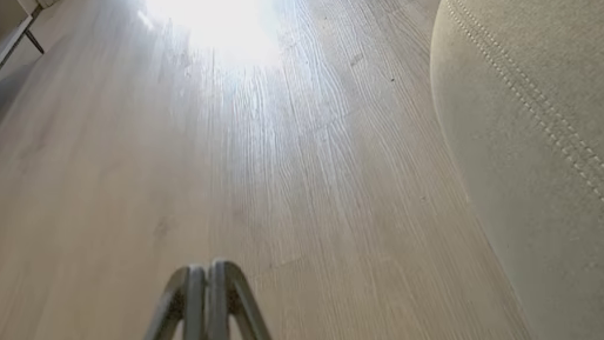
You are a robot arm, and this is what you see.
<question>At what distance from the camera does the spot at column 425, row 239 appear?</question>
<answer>750 mm</answer>
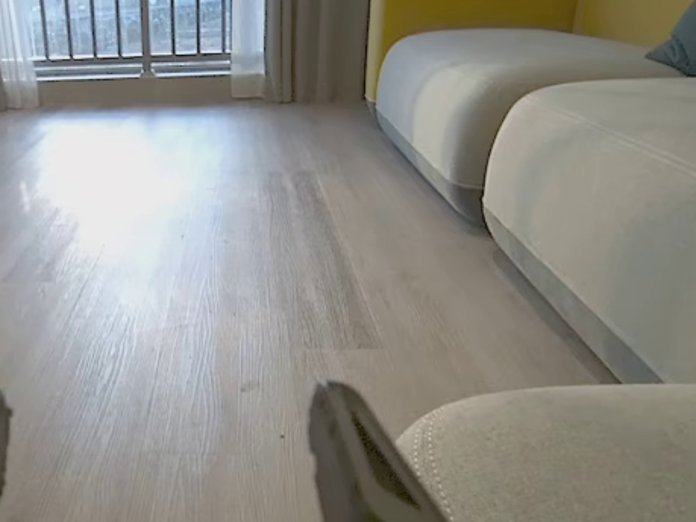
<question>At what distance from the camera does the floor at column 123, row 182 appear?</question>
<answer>2120 mm</answer>
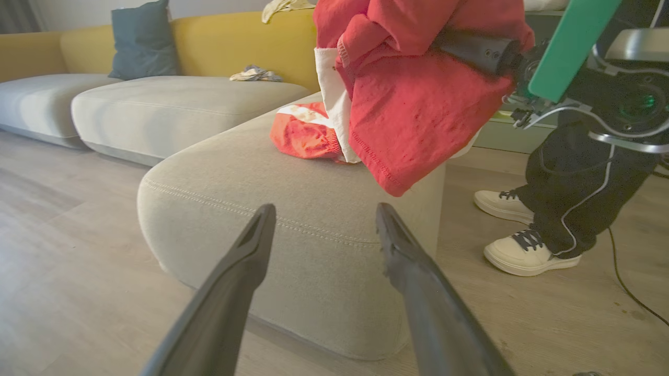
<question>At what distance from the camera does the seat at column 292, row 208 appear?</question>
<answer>372 mm</answer>
